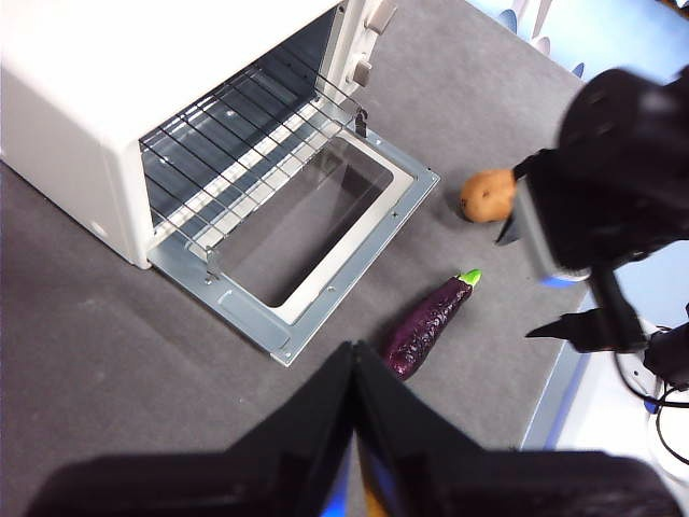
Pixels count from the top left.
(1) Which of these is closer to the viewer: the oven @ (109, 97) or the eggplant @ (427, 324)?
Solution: The oven
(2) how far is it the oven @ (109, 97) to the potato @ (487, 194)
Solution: About 16.2 inches
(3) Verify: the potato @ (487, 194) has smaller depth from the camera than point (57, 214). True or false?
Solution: False
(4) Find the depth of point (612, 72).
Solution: About 10.1 inches
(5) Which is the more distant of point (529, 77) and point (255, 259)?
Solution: Point (529, 77)
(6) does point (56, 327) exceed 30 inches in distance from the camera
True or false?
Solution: False
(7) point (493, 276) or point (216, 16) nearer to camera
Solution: Point (216, 16)
